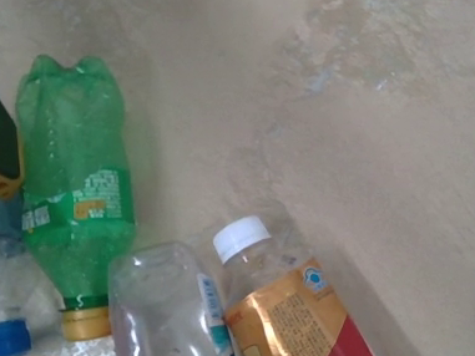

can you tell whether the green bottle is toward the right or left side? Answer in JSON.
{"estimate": "left"}

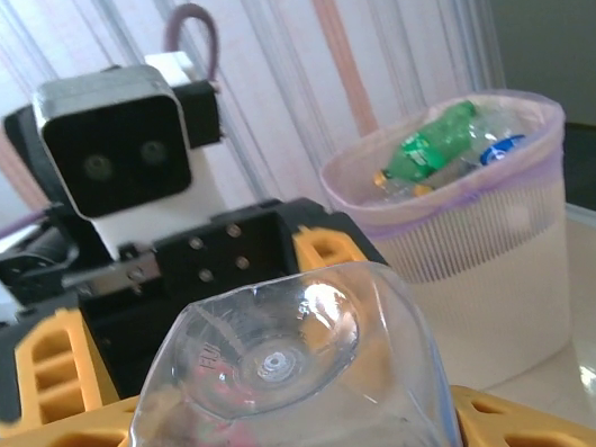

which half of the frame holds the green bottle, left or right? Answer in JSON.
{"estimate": "right"}

